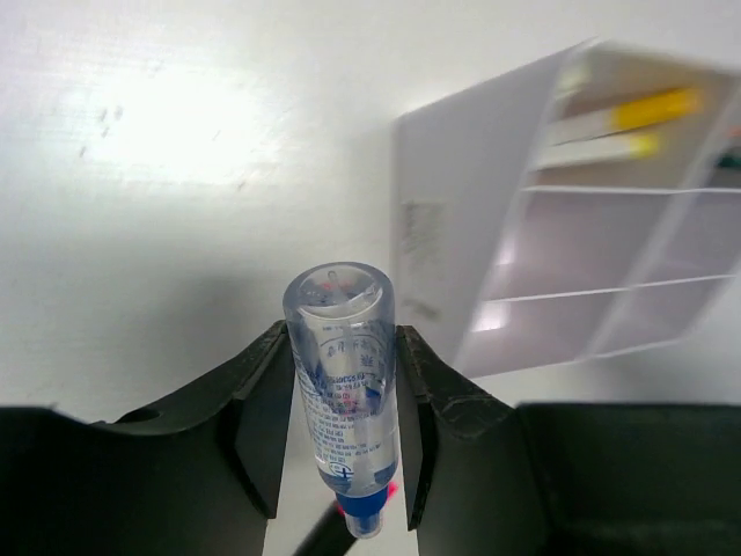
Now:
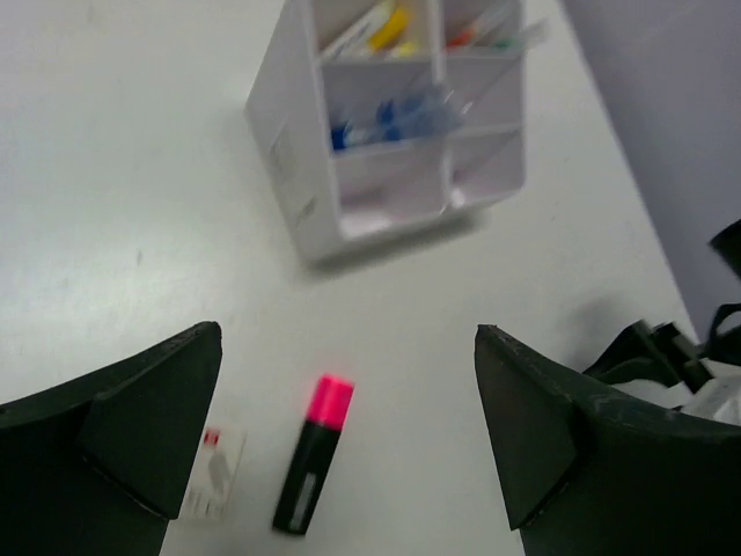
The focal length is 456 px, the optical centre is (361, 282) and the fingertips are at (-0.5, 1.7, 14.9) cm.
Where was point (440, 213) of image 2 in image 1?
[574, 364]
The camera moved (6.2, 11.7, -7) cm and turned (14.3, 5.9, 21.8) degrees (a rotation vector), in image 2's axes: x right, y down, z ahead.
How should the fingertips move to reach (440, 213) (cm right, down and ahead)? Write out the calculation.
Match in image 1: (574, 364)
Lens distortion: small
With the camera's turn undone = (574, 364) rotated by (-14.3, -5.9, -21.8) degrees = (566, 400)
Disparity in y = 400 - 213 = 187 px
Pixels from centre = 400 - 282 = 118 px
Depth = (focal length * move down - pixels from centre * move ahead) / disparity = (456 * 11.7 - 118 * (-7)) / 187 = (5335.2 - (-826)) / 187 = 6161.2 / 187 = 32.9 cm
Right of the camera = (x - centre x) * depth / focal length = (440 - 361) * 32.9 / 456 = 5.7 cm
Down from the camera = (y - centre y) * depth / focal length = (213 - 282) * 32.9 / 456 = -5.0 cm
Offset = (right, down, depth) - fingertips = (5.7, -5.0, 32.9) - (-0.5, 1.7, 14.9) = (6.2, -6.7, 18.0) cm
Between the fingers? no
